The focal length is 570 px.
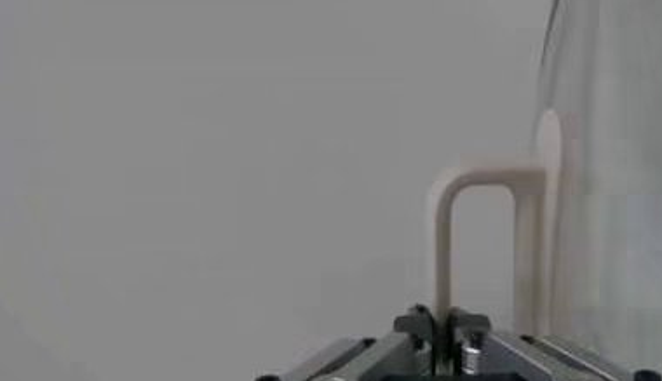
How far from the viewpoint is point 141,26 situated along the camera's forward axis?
1.798 ft

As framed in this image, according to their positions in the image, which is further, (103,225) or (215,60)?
(103,225)

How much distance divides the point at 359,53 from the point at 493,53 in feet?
0.399

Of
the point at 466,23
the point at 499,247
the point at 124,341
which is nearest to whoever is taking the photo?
the point at 466,23

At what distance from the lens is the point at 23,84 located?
581 millimetres

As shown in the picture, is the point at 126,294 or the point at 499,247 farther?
the point at 126,294

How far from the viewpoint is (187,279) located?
597mm

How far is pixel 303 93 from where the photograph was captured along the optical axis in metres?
0.537

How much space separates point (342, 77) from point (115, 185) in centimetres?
24.6

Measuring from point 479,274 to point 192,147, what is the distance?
30.2cm

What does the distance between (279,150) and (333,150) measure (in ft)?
0.168

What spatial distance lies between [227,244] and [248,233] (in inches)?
0.95

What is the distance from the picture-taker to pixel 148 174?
1.901ft

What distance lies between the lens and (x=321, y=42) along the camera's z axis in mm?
525

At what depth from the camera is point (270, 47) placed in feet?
1.751

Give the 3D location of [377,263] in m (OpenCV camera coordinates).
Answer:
(0.046, 0.071, 0.561)

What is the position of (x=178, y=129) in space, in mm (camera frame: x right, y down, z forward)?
(-142, -58, 564)

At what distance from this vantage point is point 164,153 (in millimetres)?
572

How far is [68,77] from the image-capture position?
0.571 m

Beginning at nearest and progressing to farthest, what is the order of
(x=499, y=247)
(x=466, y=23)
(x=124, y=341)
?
(x=466, y=23), (x=499, y=247), (x=124, y=341)

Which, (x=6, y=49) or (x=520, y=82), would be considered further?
(x=6, y=49)

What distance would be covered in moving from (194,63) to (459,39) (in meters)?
0.244

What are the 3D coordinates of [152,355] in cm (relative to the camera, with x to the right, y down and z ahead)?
(-18.2, 17.1, 62.3)
